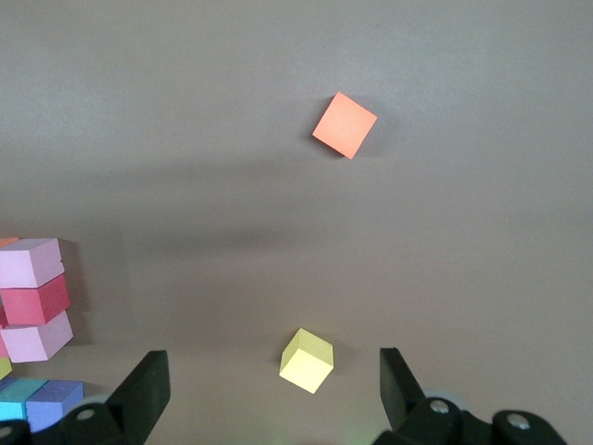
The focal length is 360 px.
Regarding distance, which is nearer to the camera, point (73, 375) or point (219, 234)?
point (219, 234)

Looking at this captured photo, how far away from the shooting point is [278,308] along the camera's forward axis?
59.1cm

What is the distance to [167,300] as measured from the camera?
0.596 m

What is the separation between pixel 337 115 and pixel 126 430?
0.406 m

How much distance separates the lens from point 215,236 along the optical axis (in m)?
0.562

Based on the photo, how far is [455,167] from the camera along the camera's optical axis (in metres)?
0.517

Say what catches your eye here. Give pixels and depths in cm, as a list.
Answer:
- yellow cube [308,361]: 54.7 cm
- orange cube [345,124]: 45.3 cm

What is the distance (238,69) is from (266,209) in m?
0.202

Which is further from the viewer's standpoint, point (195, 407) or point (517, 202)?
point (195, 407)

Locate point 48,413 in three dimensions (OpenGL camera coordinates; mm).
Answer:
(-419, -318, -596)

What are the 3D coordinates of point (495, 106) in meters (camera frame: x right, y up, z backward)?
(0.272, 0.163, -0.492)

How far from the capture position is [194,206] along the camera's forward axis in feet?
1.804

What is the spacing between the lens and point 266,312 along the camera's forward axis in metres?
0.594

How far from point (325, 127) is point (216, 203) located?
0.675ft

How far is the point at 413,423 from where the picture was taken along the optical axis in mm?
98

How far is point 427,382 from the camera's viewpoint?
618 mm

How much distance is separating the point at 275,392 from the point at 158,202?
1.267 feet

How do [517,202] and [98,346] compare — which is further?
[98,346]
